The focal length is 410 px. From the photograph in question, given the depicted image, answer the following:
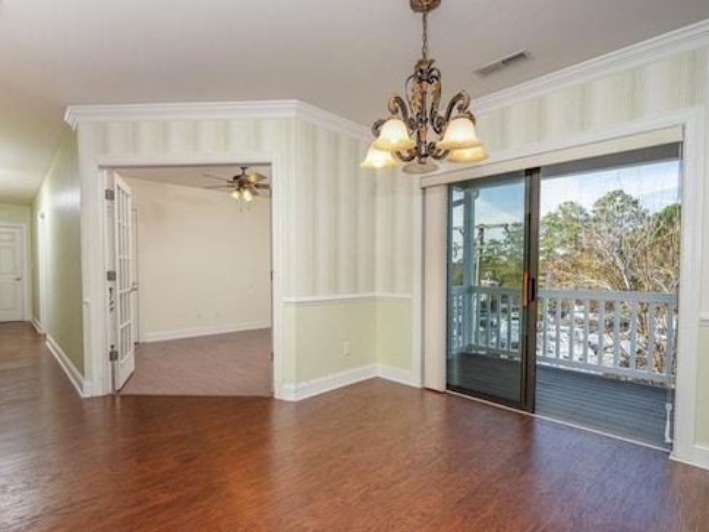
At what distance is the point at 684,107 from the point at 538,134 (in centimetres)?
80

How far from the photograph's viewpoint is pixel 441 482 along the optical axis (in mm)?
2137

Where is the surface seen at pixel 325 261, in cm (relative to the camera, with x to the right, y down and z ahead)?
(-27, -3, 365)

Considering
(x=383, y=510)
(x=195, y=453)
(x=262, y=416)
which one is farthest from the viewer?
(x=262, y=416)

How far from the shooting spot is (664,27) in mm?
2427

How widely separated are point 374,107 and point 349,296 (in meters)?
1.67

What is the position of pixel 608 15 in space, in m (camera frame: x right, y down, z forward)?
(1.33, -1.32, 2.30)

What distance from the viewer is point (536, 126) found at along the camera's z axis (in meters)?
3.08

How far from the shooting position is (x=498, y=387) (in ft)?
11.3

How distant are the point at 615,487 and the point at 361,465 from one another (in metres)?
1.31

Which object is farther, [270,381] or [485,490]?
[270,381]

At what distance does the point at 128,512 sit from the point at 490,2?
3011mm

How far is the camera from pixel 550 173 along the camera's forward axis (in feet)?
14.4

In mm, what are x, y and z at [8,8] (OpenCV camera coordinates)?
(-1750, -1298, 1984)

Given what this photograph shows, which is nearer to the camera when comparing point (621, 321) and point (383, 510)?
point (383, 510)

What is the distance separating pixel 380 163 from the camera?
2.10 m

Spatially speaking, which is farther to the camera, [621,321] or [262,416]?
[621,321]

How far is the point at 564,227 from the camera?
4661mm

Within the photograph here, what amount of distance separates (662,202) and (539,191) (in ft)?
5.96

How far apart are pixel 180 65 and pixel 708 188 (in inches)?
127

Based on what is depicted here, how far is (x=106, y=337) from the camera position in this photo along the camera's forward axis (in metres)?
3.33

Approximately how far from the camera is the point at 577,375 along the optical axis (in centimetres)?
433

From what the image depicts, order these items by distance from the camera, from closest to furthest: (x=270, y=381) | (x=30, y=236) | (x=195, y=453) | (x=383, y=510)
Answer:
(x=383, y=510)
(x=195, y=453)
(x=270, y=381)
(x=30, y=236)
